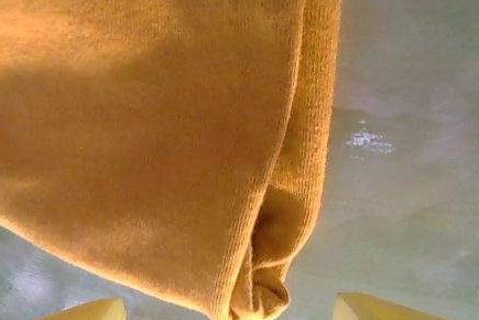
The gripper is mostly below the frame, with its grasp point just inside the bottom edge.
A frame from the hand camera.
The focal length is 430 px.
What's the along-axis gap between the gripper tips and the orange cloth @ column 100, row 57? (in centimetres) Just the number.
3.0

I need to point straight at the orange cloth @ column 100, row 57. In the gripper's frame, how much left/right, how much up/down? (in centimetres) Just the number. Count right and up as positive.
-3.0, 4.9

